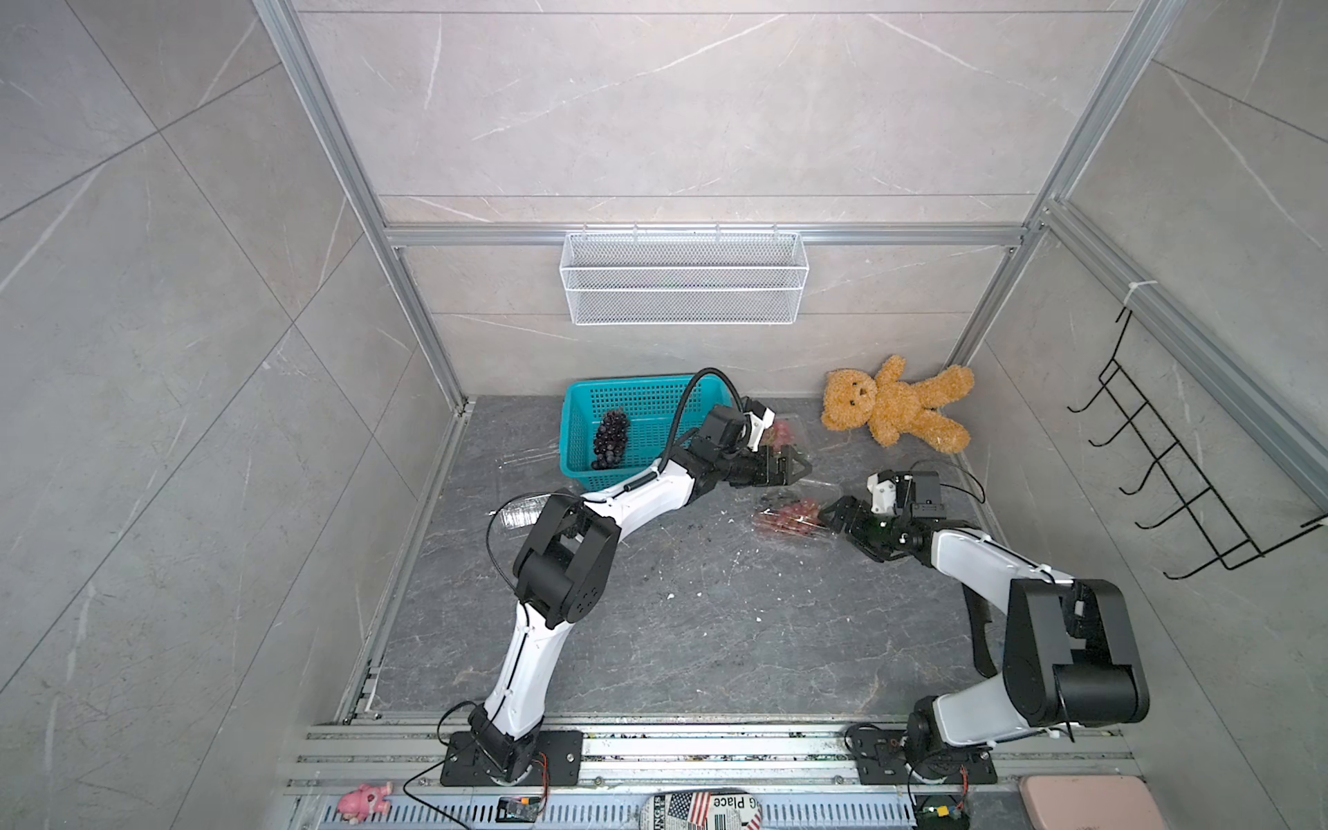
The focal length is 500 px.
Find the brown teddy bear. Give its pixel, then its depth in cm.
(886, 401), 112.7 cm
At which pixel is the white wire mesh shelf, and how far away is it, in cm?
(606, 285), 90.0 cm
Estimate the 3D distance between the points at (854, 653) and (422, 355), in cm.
105.9
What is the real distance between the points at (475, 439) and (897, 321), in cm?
98.2
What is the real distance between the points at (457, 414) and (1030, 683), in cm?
122.4
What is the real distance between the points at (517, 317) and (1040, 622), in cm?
102.5
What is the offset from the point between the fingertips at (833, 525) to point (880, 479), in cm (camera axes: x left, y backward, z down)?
-6.8, 5.0, -8.9
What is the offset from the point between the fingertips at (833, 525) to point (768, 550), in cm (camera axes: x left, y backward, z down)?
11.5, -3.7, 5.5
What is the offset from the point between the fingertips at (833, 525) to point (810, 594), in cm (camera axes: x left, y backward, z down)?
4.7, 1.9, 12.3
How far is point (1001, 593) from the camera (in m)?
0.537
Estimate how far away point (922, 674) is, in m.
0.835
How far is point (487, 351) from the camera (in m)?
1.160
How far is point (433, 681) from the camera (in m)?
0.828
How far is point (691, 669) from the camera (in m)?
0.837
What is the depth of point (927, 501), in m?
0.743
